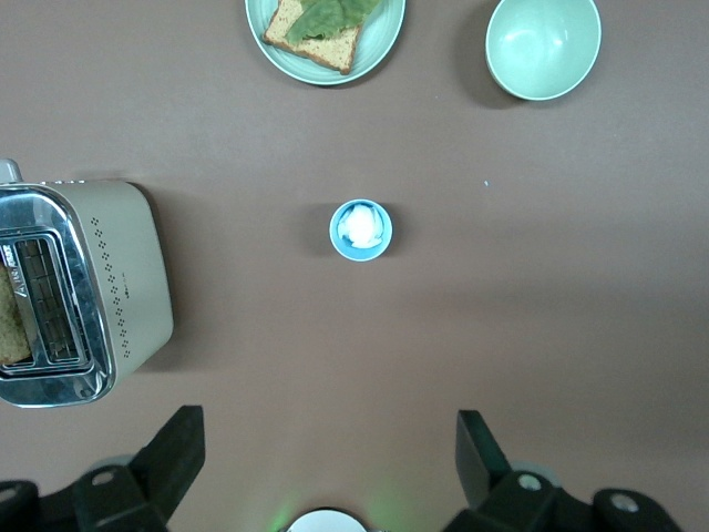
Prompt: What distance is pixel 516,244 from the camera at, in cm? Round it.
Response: 61 centimetres

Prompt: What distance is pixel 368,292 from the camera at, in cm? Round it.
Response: 64 centimetres

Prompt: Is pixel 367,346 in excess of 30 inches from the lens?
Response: no

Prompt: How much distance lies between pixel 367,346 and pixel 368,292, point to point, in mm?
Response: 85 millimetres

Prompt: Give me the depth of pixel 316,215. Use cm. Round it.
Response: 61 centimetres

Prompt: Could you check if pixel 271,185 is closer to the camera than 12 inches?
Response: no

